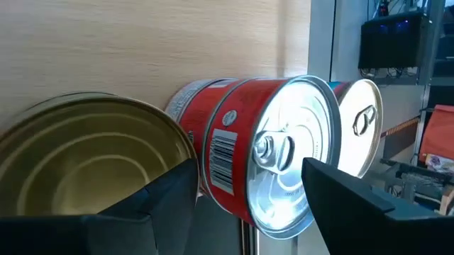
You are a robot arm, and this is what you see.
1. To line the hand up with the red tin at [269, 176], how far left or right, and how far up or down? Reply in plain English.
Move 8mm right and 6mm down to align with the red tin at [269, 176].
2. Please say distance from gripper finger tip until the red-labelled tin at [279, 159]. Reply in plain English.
I estimate 14mm.
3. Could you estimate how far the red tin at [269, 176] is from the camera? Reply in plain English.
Somewhere near 111mm.
